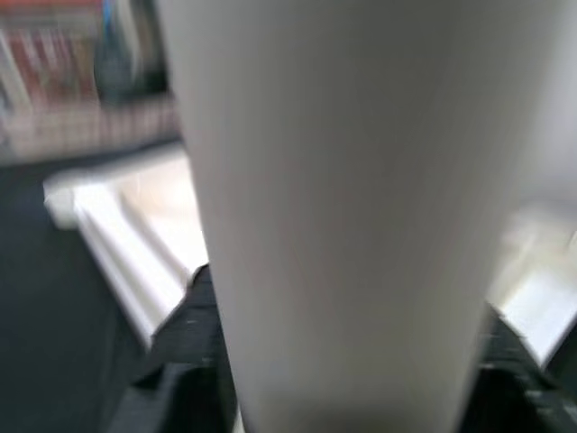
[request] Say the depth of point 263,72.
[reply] It's about 0.047 m away.
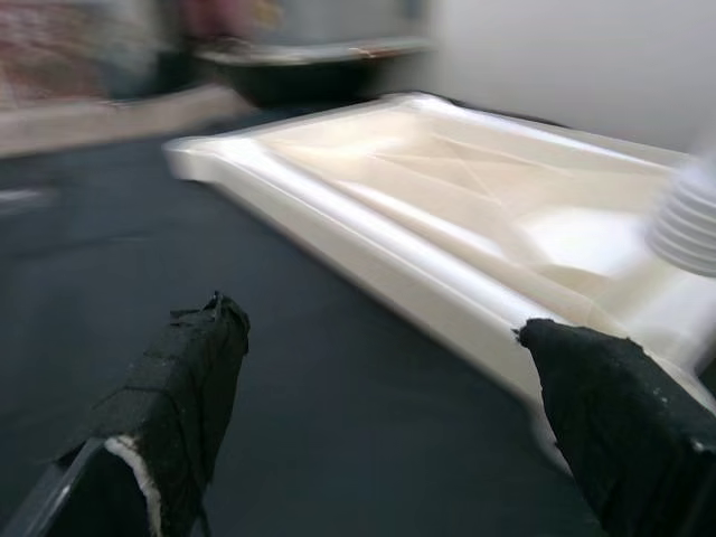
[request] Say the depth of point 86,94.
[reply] It's about 0.967 m away.
